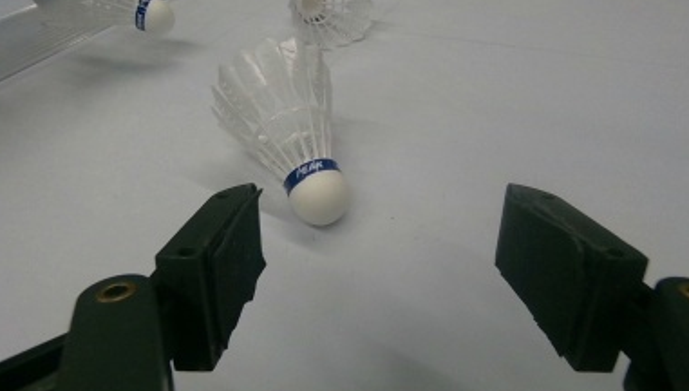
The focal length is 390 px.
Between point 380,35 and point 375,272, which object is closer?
point 375,272

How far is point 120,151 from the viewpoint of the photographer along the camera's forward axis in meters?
0.234

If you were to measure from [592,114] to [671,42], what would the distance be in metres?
0.106

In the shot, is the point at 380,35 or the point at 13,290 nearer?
the point at 13,290

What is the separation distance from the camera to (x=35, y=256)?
18.2 cm

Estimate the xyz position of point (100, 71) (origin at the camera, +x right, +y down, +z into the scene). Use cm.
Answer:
(-19.4, -9.8, 31.3)

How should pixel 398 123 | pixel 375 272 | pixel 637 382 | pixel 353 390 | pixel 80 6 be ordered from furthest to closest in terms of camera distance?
pixel 80 6
pixel 398 123
pixel 375 272
pixel 353 390
pixel 637 382

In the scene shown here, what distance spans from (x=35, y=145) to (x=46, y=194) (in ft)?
0.190

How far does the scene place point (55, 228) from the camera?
0.193 meters

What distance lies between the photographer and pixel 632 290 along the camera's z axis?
0.218 feet

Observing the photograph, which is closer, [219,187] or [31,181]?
[219,187]

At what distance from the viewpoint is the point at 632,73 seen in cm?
23.4

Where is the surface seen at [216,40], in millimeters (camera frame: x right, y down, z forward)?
(-107, -129, 329)

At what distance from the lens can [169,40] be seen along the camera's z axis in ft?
1.115

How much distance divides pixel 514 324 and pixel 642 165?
0.359 ft

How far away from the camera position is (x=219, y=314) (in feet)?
0.234

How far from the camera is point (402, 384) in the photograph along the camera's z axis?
125mm

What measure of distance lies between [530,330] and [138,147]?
0.224 metres

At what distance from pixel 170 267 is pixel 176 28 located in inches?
14.07

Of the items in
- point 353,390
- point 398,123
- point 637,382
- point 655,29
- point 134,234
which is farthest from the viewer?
point 655,29

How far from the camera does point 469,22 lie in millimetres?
301

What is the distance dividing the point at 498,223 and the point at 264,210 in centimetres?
10.4

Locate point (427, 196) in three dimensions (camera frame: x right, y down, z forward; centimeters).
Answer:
(3.8, 0.0, 18.1)
